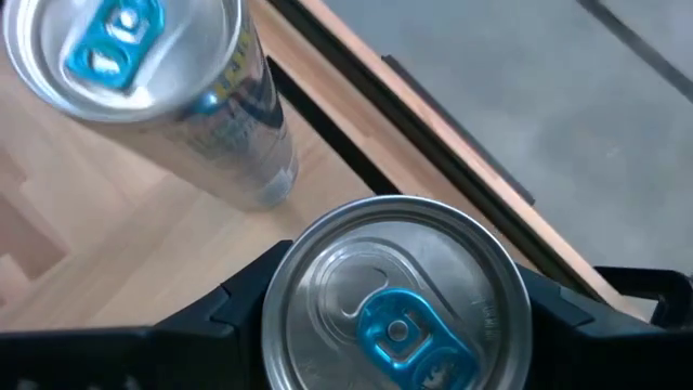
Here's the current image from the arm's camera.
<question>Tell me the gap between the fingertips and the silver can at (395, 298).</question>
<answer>Approximately 38 millimetres</answer>
